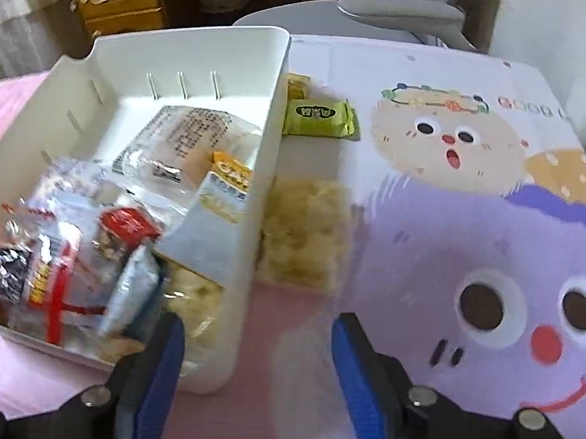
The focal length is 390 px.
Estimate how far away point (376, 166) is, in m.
0.34
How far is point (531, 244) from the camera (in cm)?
27.5
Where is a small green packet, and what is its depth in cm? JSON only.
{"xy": [319, 119], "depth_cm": 35.8}
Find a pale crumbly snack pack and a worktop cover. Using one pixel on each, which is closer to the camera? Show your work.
Pale crumbly snack pack: at (307, 228), depth ≈ 27.5 cm
Worktop cover: at (518, 105), depth ≈ 37.7 cm
Depths: 27.5 < 37.7
Closer to the camera: pale crumbly snack pack
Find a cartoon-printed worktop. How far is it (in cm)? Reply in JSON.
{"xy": [476, 266], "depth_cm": 27.1}
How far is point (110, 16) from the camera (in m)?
1.21
